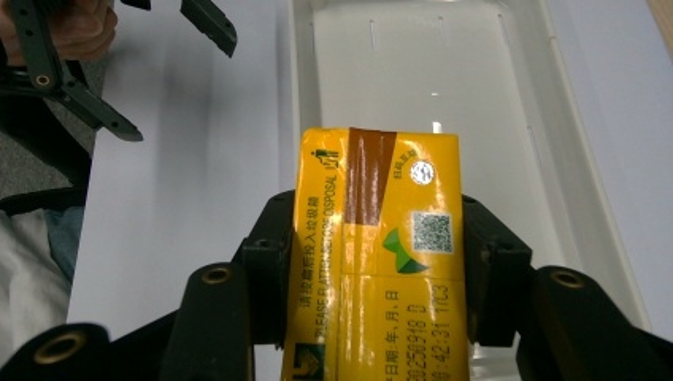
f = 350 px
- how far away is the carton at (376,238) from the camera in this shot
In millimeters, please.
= 80
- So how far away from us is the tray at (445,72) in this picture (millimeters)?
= 295
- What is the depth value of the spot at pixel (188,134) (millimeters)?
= 281
